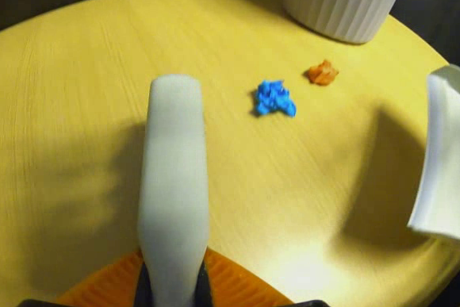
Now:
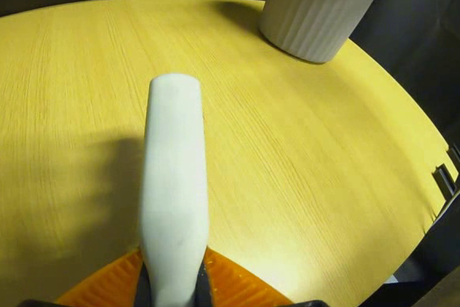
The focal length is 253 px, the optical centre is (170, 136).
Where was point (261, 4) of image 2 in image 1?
out of view
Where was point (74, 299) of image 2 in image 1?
on the gripper
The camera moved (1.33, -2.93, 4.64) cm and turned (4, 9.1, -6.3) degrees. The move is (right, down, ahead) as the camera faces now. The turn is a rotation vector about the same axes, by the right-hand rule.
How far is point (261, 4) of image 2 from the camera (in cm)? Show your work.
Match in image 1: out of view, so can't triangulate
Estimated depth ≈ 50.8 cm
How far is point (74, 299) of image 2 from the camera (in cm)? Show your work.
Match in image 1: it moves with the camera, so can't triangulate
Estimated depth ≈ 8.2 cm
